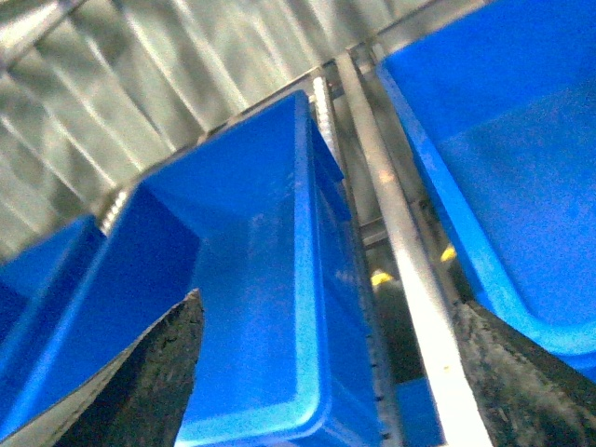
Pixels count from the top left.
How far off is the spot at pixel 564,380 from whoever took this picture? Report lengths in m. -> 0.068 metres.
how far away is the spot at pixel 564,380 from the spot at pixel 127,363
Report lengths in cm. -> Around 8.3 centimetres, point to point.
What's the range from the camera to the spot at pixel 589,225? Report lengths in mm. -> Close to 415 millimetres.
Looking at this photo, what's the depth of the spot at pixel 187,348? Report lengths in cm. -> I'd say 8.8 centimetres.
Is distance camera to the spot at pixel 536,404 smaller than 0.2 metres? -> Yes
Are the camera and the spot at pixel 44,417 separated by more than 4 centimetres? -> Yes
